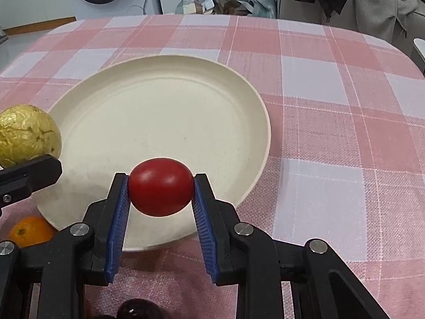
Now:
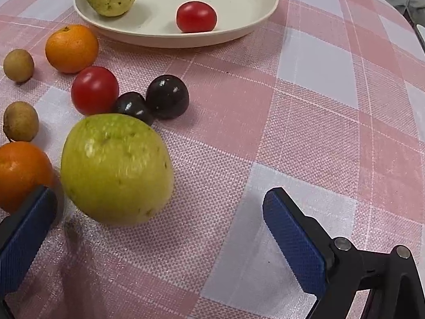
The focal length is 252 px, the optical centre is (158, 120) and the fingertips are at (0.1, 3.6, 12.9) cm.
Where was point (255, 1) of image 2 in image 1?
[241, 133]
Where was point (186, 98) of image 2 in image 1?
out of view
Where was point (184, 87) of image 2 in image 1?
[155, 310]
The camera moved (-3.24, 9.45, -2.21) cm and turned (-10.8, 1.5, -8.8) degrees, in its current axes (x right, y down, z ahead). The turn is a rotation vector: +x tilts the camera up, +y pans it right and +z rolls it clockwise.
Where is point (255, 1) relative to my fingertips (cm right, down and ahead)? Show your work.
In image 1: (241, 133)
Lens distortion: too large to triangulate
Estimated depth ≈ 20.6 cm
Right of the camera ≈ 9.1 cm
Down from the camera ≈ -11.2 cm
Offset = (right, down, depth) − fingertips = (9.1, -11.2, 20.6) − (0.1, 3.6, 12.9) = (9.0, -14.8, 7.7) cm
Is that point where the fingertips would close? no
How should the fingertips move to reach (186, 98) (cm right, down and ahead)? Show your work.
In image 1: out of view, so can't triangulate
Estimated depth ≈ 13.3 cm
Right of the camera = (x − centre x) × depth / focal length = (186 − 158) × 13.3 / 252 = 1.5 cm
Down from the camera = (y − centre y) × depth / focal length = (98 − 120) × 13.3 / 252 = -1.2 cm
Offset = (right, down, depth) − fingertips = (1.5, -1.2, 13.3) − (0.1, 3.6, 12.9) = (1.4, -4.8, 0.4) cm
Is that point where the fingertips would close? no
